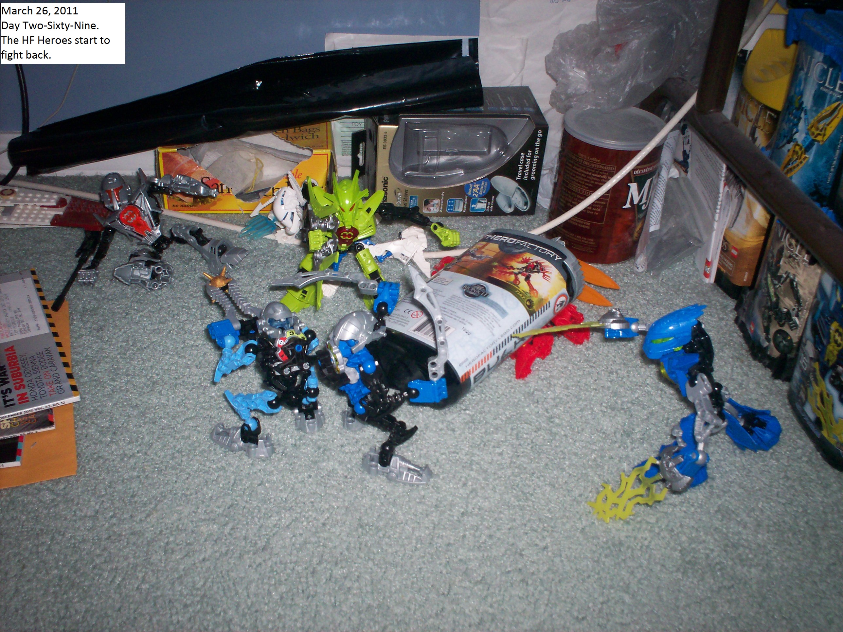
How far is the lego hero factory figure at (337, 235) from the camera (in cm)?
83.6
